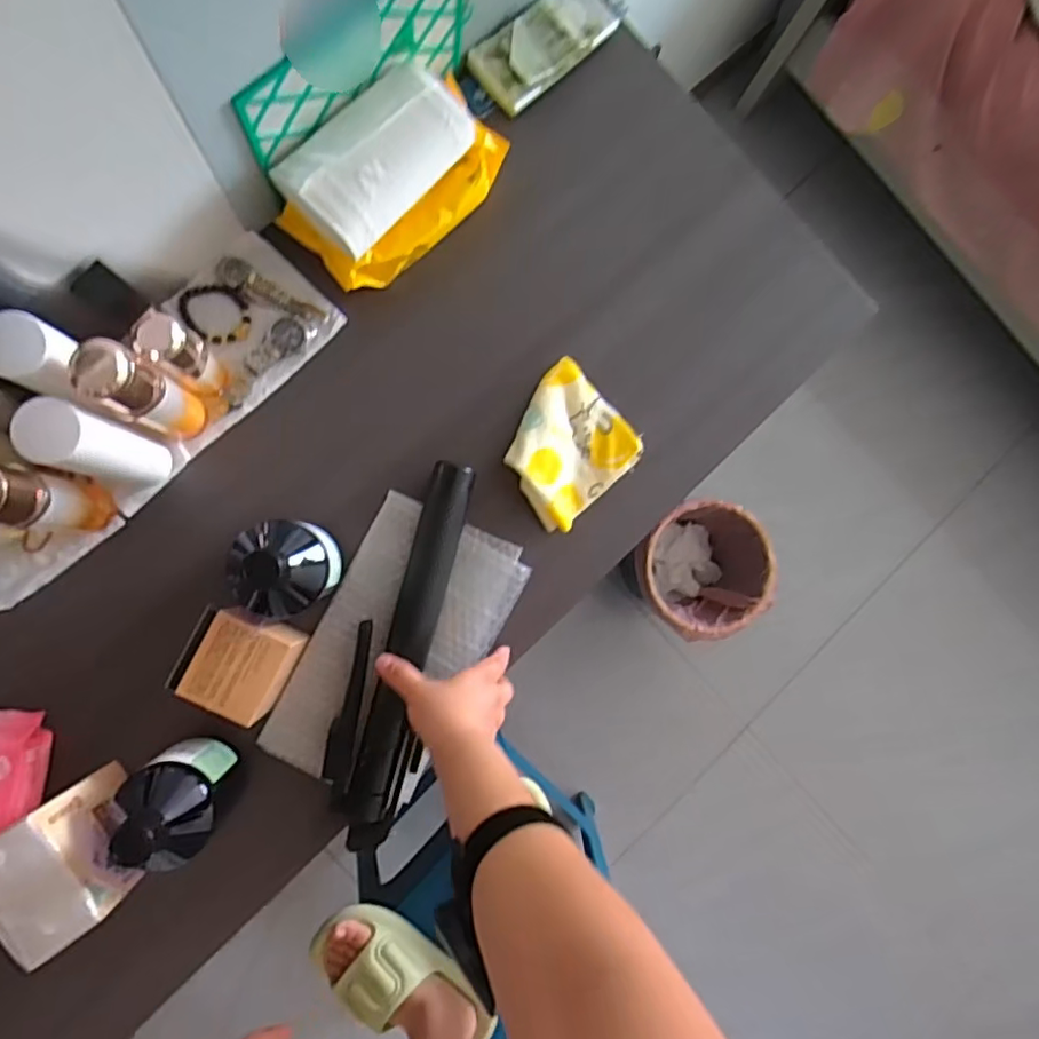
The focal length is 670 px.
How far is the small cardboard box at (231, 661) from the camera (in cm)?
56.4
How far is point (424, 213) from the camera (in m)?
0.543
